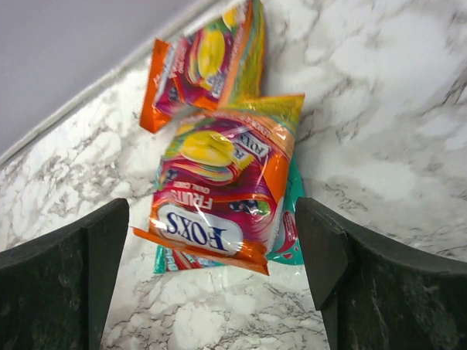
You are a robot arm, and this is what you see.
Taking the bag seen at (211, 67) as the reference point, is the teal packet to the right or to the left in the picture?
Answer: right
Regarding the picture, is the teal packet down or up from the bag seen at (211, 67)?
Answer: down
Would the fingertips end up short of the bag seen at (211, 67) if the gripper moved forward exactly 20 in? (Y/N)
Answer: N
